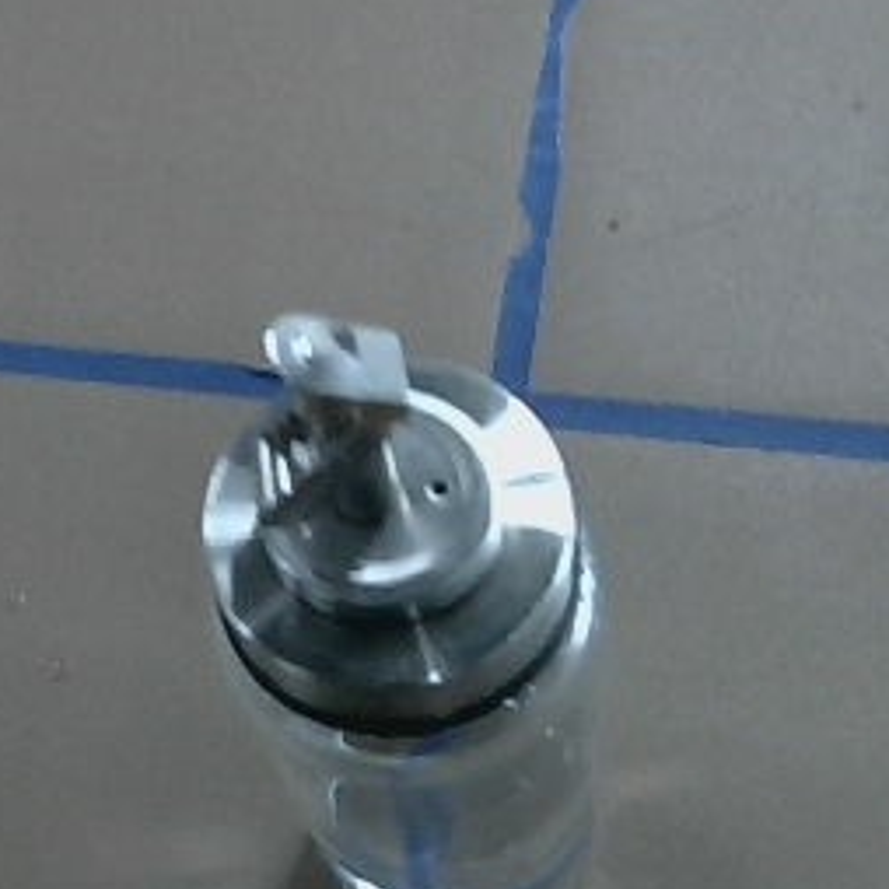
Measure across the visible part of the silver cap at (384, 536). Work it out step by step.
True size: about 5.3 cm
Opposite edges: (213, 468), (571, 611)
Size in pixels = sqrt((571 - 213)^2 + (611 - 468)^2) = 386 px
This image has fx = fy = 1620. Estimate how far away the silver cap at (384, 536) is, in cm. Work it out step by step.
Depth = focal length * true size / size in pixels = 1620 * 5.3 / 386 = 22.2 cm
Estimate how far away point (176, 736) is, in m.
0.39
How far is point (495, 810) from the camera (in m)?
0.27
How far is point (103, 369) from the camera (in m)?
0.43
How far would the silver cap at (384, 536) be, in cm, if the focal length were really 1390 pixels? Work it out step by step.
Depth = focal length * true size / size in pixels = 1390 * 5.3 / 386 = 19.1 cm
